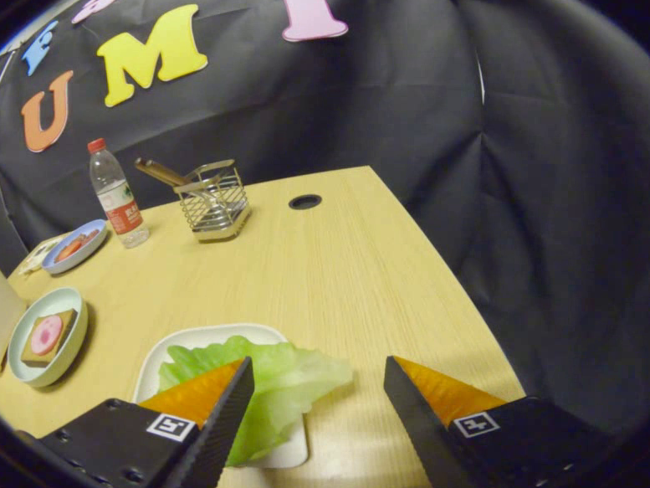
Looking at this photo, what's the depth of the spot at [156, 216]? Tell me briefly.
Answer:
Around 21.1 inches.
how about the spot at [297, 167], is it farther than 20 inches from the camera
Return a boolean.
Answer:
True
I need to know which is nearer the camera, the spot at [376, 259] or the spot at [245, 128]. Tell me briefly.
Answer:
It's the spot at [376, 259].
How far apart, point to point, are the spot at [245, 128] and the spot at [336, 273]? Tell me briefly.
Answer:
About 21.8 inches apart.
Is the spot at [336, 273] less than 20 inches out from the lens? Return a boolean.
Answer:
True
